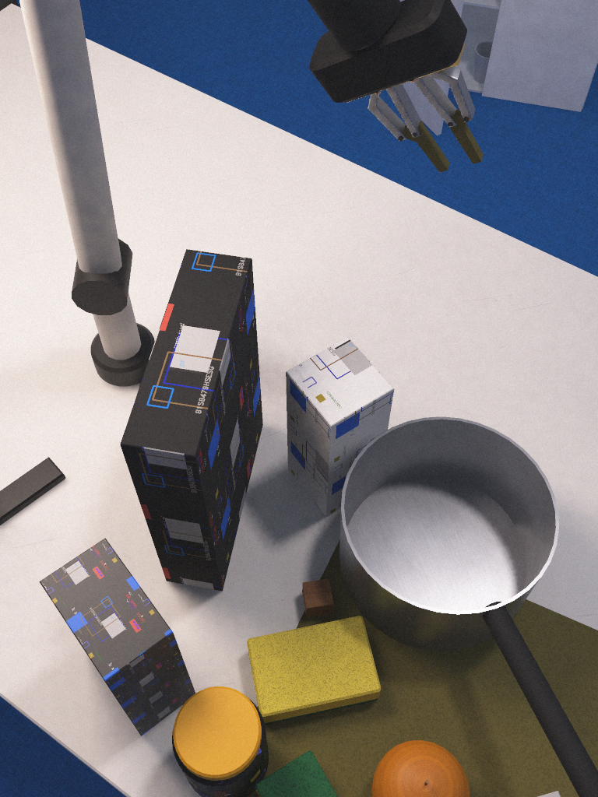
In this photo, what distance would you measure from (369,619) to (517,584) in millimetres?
156

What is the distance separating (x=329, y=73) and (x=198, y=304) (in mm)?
216

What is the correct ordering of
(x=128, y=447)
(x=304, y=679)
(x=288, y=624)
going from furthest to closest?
1. (x=288, y=624)
2. (x=304, y=679)
3. (x=128, y=447)

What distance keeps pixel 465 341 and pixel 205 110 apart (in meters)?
0.533

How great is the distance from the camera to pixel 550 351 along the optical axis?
3.493 feet

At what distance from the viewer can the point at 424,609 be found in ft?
2.538

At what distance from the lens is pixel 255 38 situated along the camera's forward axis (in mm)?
2480

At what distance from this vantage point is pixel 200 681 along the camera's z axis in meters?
0.855

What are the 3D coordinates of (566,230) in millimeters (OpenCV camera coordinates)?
(625, -392, 2090)

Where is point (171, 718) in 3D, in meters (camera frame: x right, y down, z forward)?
(-0.119, 0.299, 0.836)

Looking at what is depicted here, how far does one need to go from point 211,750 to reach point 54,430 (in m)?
0.434

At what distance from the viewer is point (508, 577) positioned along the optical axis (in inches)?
35.66

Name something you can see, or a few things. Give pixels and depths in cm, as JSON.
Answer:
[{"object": "box", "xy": [121, 634], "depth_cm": 69.1}, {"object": "block", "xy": [318, 598], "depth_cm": 87.0}]

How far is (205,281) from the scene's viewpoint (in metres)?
0.759

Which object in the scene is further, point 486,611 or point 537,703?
point 486,611

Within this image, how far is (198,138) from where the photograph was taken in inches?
49.82

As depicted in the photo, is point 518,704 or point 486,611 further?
point 518,704

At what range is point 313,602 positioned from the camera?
34.17 inches
